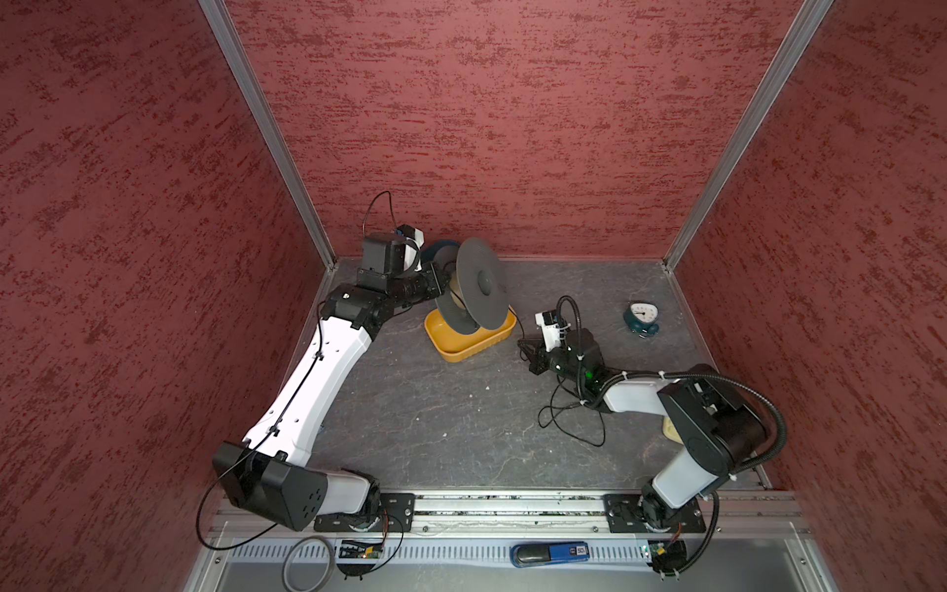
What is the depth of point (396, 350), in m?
1.020
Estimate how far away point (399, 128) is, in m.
0.910
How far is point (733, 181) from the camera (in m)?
0.973
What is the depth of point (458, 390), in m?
0.942
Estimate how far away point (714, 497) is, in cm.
69.8
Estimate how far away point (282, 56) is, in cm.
79.6
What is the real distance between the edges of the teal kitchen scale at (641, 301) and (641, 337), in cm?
11.0
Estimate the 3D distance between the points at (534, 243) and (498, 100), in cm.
49.0
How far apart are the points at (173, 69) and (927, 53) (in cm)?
124.2
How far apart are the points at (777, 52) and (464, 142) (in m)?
0.721
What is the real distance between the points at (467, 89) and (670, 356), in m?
0.880
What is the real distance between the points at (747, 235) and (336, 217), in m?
1.174
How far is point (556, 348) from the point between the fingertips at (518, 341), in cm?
11.4
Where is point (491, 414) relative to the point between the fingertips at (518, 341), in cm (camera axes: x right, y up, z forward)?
-6.7, -18.2, -1.0
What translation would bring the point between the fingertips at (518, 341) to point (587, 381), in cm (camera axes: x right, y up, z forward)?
12.8, -6.1, -16.7
